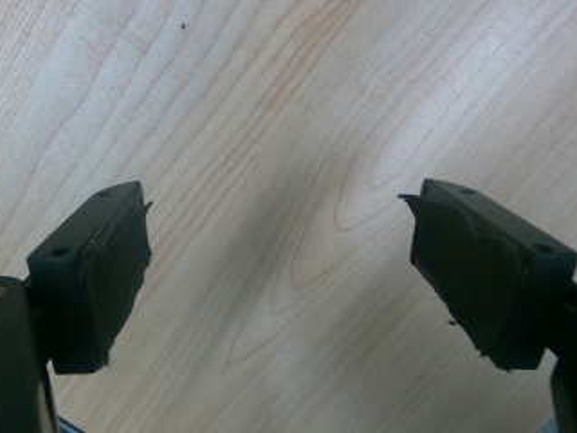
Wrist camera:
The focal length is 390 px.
[request] From where this photo was taken, how far away is the point at (x=332, y=82)?
[reply] 15.0 cm
[request] Please tell me the depth of the point at (x=121, y=394) as seen from the camera.
[reply] 17.3 cm
[request] What's the distance between the point at (x=332, y=82) and the point at (x=273, y=202)?
[reply] 5.2 cm
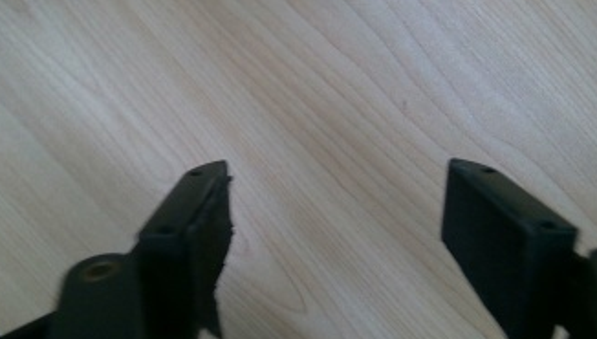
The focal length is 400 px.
[request] From where this photo was taken, how far away is the point at (x=467, y=306)?
[reply] 18.8 cm
[request] Please tell me the depth of the point at (x=132, y=222) as seen from the camera.
[reply] 19.2 cm
[request] What's the distance between the point at (x=182, y=30) and the point at (x=555, y=50)?
[reply] 17.3 cm
